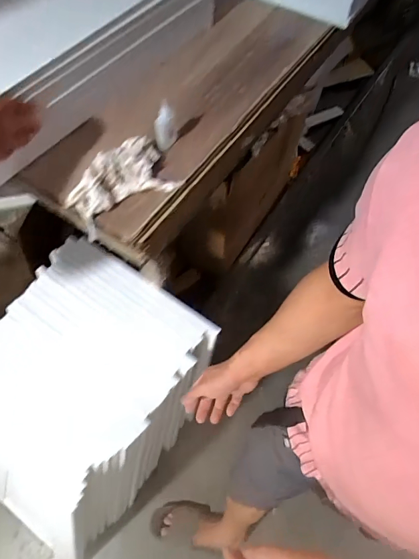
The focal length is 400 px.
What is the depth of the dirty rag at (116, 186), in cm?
70.0
